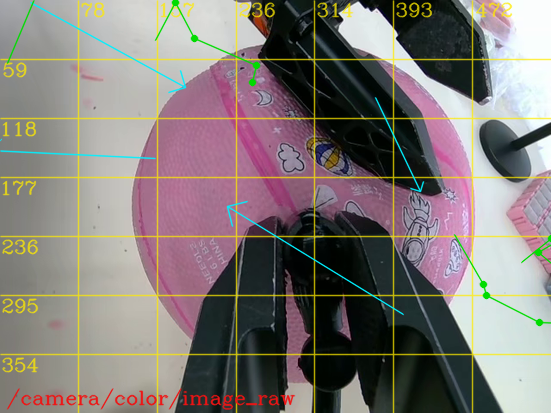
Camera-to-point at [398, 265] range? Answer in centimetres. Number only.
7.1
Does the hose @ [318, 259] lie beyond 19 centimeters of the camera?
No
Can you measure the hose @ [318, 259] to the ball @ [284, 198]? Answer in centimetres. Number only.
2.7
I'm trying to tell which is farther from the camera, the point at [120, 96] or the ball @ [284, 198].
point at [120, 96]
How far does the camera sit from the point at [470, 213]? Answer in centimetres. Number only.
13.5
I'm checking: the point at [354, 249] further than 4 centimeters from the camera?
Yes
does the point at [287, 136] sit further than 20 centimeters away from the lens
No
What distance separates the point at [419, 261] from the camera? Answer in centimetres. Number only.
11.7
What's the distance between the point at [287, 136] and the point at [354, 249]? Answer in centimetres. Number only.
4.7
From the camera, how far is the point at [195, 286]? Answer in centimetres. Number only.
11.8
